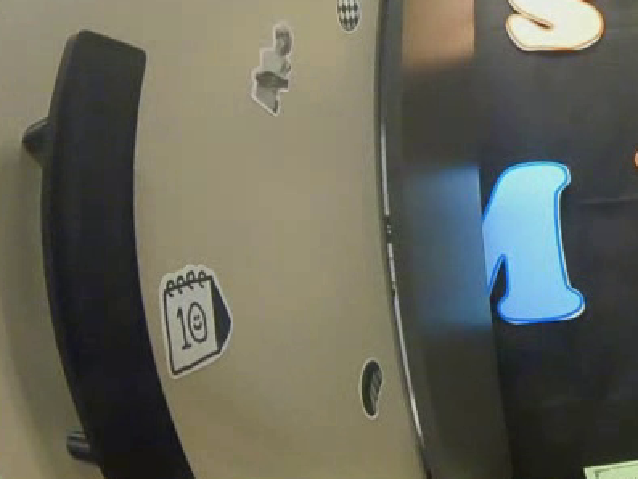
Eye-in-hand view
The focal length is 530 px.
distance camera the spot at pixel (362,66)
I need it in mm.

371 mm.

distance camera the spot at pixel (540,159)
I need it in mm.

757 mm.

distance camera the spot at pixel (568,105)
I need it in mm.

750 mm.

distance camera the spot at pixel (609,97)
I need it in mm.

722 mm.

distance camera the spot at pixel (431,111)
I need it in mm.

461 mm.

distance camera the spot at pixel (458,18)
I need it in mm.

566 mm.

